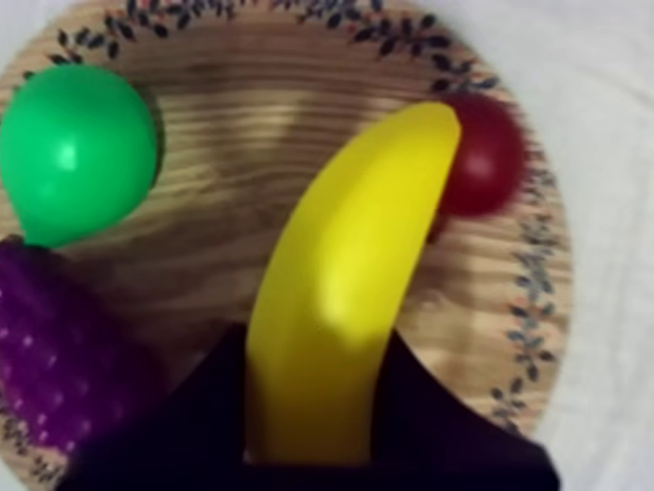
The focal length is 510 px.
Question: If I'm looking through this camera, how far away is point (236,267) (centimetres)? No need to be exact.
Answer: About 21 cm.

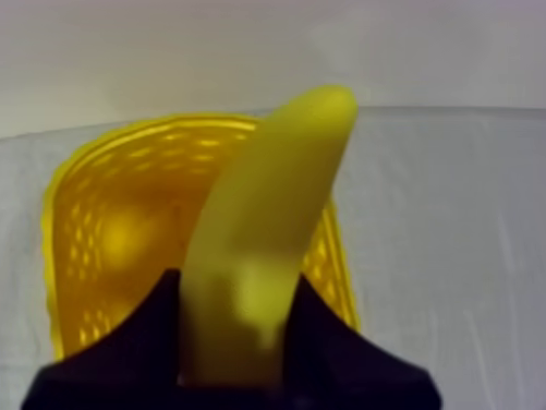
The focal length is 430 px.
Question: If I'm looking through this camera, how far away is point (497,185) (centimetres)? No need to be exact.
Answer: About 44 cm.

